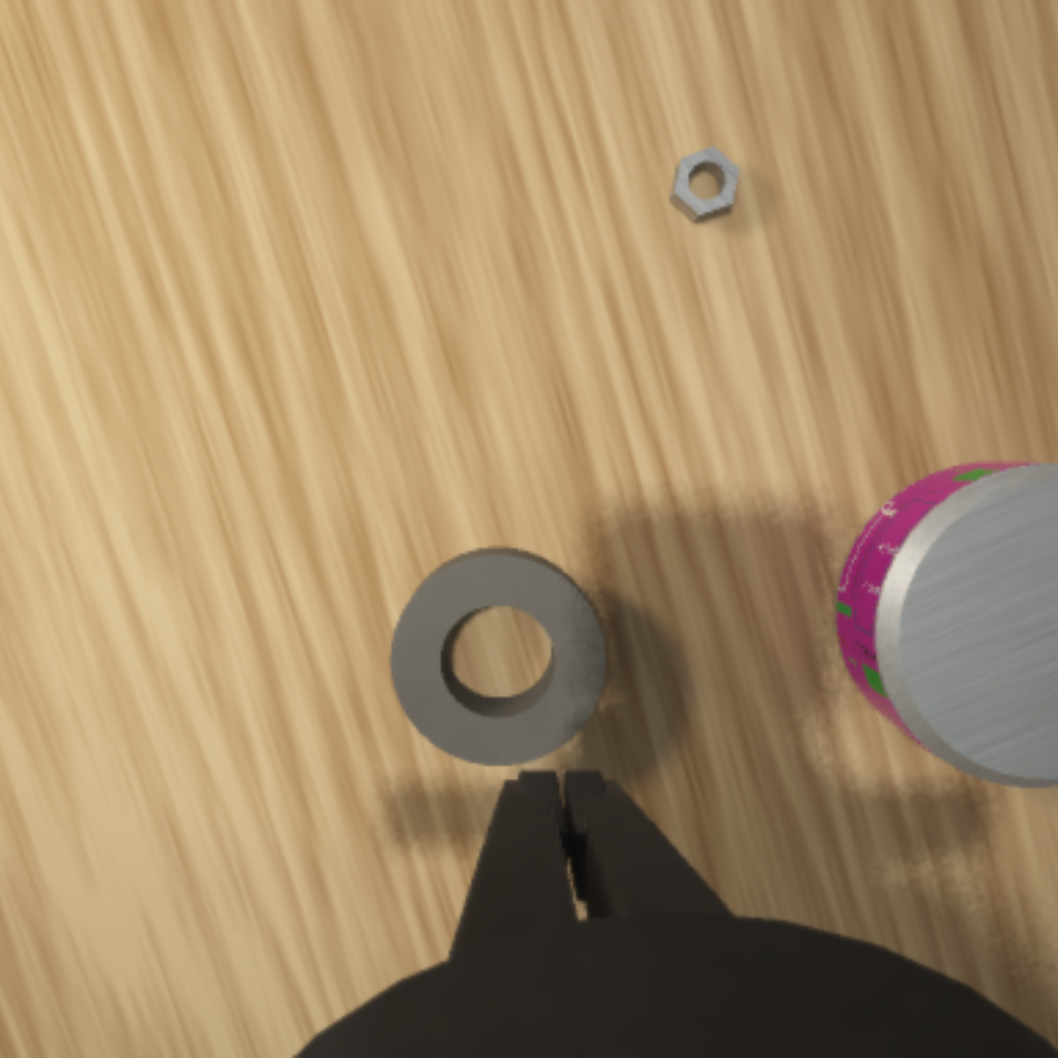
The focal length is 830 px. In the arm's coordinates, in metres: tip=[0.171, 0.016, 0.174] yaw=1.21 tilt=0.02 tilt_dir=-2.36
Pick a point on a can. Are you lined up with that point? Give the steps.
Can: at (1020, 618)
Where the gripper would land: (537, 634)
Gap right in the picture ~ 0.120 m
Gap up in the picture ~ 0.014 m
Picture right, in the arm's axes = (cos(yaw), sin(yaw)) = (cos(1.21), sin(1.21)) = (0.353, 0.936)
Picture up, in the arm's axes = (-sin(yaw), cos(yaw)) = (-0.936, 0.353)
Move = gap right * picture right + gap up * picture up = 0.120 * (0.353, 0.936) + 0.014 * (-0.936, 0.353) = (0.029, 0.117) m
Target = tip + move = (0.171, 0.016) + (0.029, 0.117) = (0.200, 0.133) m
Length of the move = sqrt(0.029**2 + 0.117**2) = 0.121 m
Lined up (within 0.02 m)? 0.121 >= 0.02, so no
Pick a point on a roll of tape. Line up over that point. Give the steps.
Roll of tape: at (480, 714)
Where the gripper would land: (537, 634)
Gap right in the picture ~ -0.017 m
Gap up in the picture ~ -0.018 m
Picture right, in the arm's axes = (cos(yaw), sin(yaw)) = (cos(1.21), sin(1.21)) = (0.353, 0.936)
Picture up, in the arm's axes = (-sin(yaw), cos(yaw)) = (-0.936, 0.353)
Move = gap right * picture right + gap up * picture up = -0.017 * (0.353, 0.936) + (-0.018) * (-0.936, 0.353) = (0.011, -0.022) m
Target = tip + move = (0.171, 0.016) + (0.011, -0.022) = (0.182, -0.006) m
Length of the move = sqrt(0.011**2 + (-0.022)**2) = 0.025 m
Lined up already (within 0.02 m)? 0.025 >= 0.02, so no
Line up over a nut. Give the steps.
Nut: at (712, 166)
Where the gripper would land: (537, 634)
Gap right in the picture ~ 0.047 m
Gap up in the picture ~ 0.134 m
Picture right, in the arm's axes = (cos(yaw), sin(yaw)) = (cos(1.21), sin(1.21)) = (0.353, 0.936)
Picture up, in the arm's axes = (-sin(yaw), cos(yaw)) = (-0.936, 0.353)
Move = gap right * picture right + gap up * picture up = 0.047 * (0.353, 0.936) + 0.134 * (-0.936, 0.353) = (-0.109, 0.091) m
Target = tip + move = (0.171, 0.016) + (-0.109, 0.091) = (0.062, 0.107) m
Length of the move = sqrt((-0.109)**2 + 0.091**2) = 0.142 m
Lined up already (within 0.02 m)? 0.142 >= 0.02, so no
